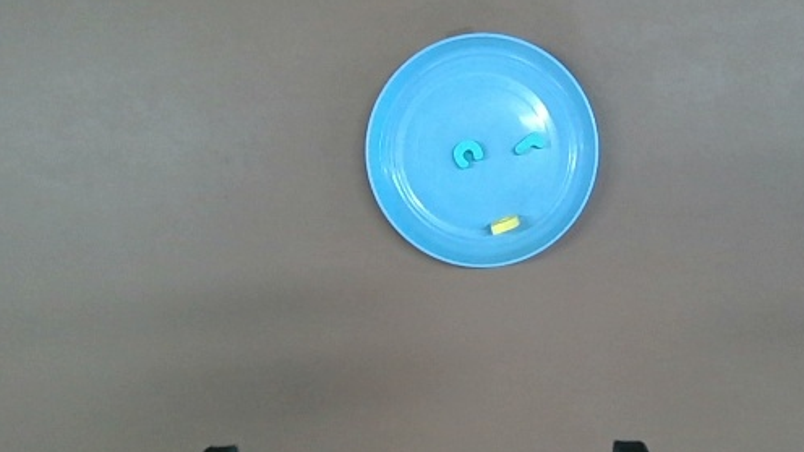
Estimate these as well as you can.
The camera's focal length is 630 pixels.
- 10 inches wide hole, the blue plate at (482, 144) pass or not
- Yes.
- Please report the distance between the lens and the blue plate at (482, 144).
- Approximately 54.9 centimetres.
